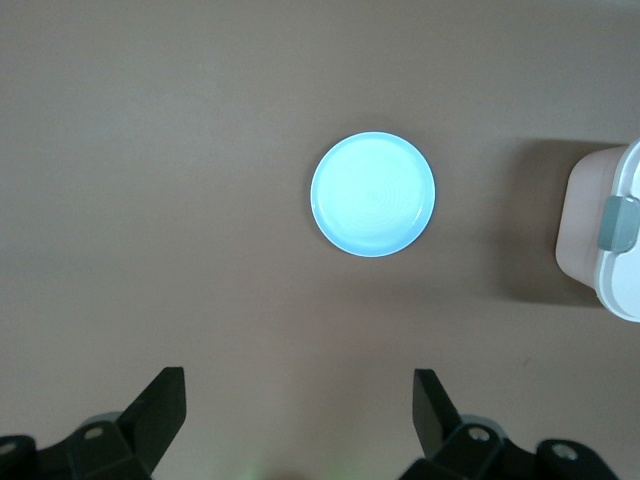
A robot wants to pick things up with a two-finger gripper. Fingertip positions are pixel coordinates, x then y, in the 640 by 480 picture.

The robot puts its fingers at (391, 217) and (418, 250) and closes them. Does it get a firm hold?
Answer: Yes

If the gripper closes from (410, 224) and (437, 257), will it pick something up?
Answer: No

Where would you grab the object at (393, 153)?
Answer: [[305, 179], [347, 184]]

